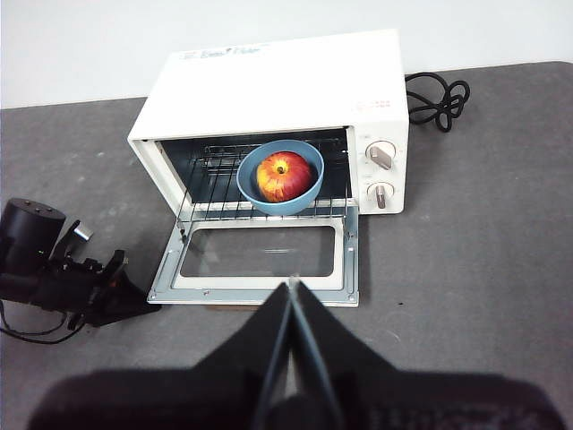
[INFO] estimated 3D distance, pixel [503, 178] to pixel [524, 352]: 284mm
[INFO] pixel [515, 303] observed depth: 520mm
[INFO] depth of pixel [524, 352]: 482mm
